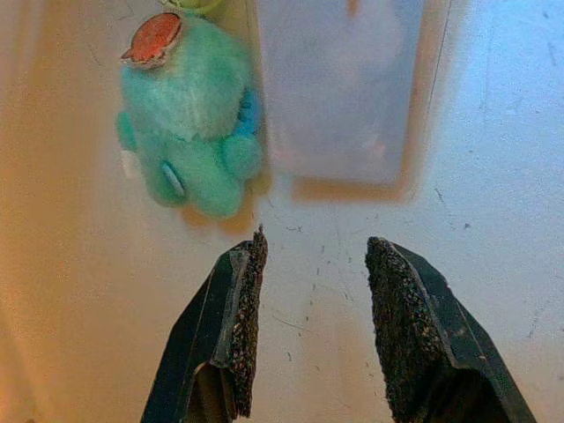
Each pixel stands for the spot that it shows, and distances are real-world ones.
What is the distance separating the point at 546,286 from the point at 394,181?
0.210 ft

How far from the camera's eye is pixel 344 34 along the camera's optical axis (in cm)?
13.0

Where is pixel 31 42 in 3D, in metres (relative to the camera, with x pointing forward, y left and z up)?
(0.240, 0.169, 0.111)

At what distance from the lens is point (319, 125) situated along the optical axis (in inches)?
5.88

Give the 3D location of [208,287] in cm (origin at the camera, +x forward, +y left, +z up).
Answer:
(8.4, 1.7, -1.9)

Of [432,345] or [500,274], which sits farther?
[500,274]

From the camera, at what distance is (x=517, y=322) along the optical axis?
13.3cm

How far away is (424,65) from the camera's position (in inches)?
4.85

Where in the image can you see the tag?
(130, 164)

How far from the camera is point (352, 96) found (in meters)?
0.137

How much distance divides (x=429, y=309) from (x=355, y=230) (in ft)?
0.280

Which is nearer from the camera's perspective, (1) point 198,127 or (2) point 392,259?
(2) point 392,259

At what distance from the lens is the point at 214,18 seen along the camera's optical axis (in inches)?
6.34

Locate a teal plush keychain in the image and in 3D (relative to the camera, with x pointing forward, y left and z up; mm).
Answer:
(195, 140), at (152, 37, 29)

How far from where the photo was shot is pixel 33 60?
243 millimetres

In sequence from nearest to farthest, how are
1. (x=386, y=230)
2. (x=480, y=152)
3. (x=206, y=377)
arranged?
(x=206, y=377)
(x=480, y=152)
(x=386, y=230)

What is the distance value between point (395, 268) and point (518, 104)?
0.238 ft

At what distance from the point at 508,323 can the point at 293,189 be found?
10.3 centimetres

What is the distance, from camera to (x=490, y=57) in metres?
0.114
